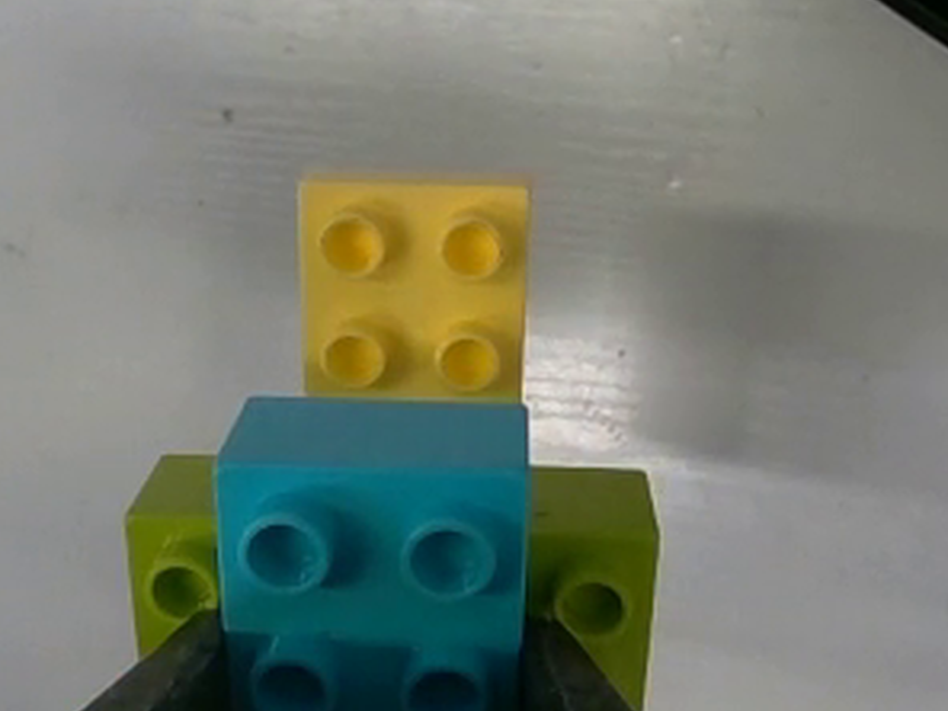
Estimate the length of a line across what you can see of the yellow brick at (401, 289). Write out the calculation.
Real size ≈ 2.9 cm
Endpoints: (303, 287), (524, 292)
Size in the image = √((524 − 303)² + (292 − 287)²) = 221 px
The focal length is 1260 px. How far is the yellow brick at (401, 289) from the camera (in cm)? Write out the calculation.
Depth = focal length × real size ÷ size in the image = 1260 × 2.9 ÷ 221 = 16.5 cm
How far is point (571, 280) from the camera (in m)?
0.277
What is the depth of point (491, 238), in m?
0.160
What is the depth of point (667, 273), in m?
0.269
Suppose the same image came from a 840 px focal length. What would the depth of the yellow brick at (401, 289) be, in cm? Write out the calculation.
Depth = focal length × real size ÷ size in the image = 840 × 2.9 ÷ 221 = 11.0 cm
